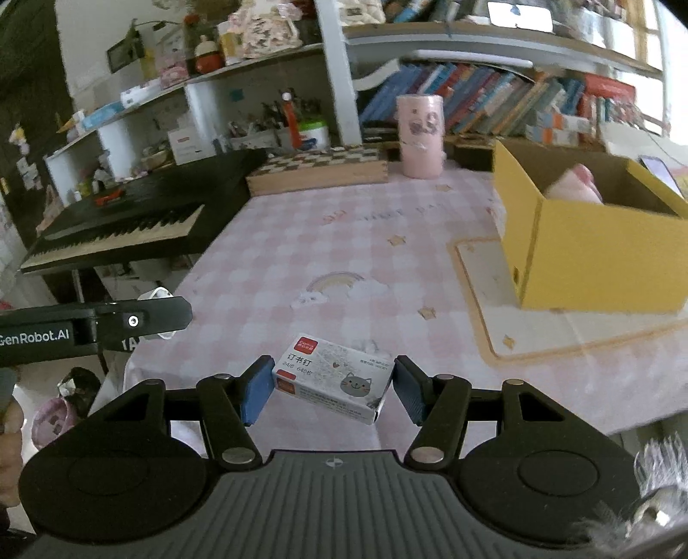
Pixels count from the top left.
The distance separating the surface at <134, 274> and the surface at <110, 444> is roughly 130 cm.
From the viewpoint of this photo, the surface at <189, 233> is 54 cm away.
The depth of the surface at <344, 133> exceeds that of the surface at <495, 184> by 28 cm.
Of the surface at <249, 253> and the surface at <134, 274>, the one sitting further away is the surface at <134, 274>.
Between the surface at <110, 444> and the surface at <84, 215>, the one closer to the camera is the surface at <110, 444>.
